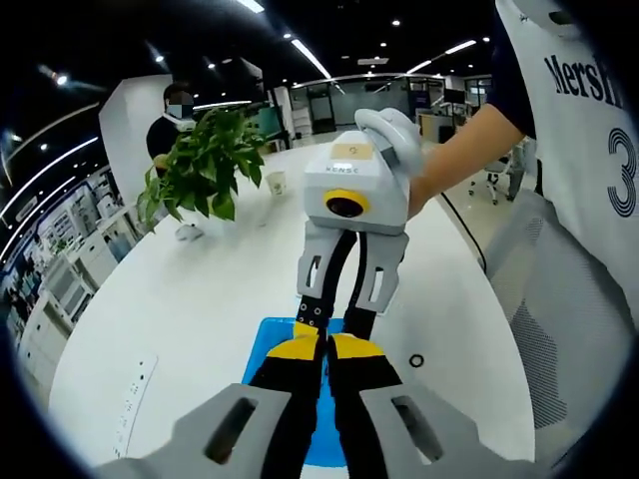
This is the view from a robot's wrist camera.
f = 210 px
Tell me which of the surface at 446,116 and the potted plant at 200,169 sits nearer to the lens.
The potted plant at 200,169.

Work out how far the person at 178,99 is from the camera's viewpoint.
847 millimetres.

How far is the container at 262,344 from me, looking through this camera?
227 millimetres.

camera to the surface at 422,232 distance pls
420 millimetres.

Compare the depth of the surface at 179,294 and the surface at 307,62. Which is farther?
The surface at 307,62.

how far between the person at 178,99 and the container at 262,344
1449 millimetres.

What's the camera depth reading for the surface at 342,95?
5198 millimetres.

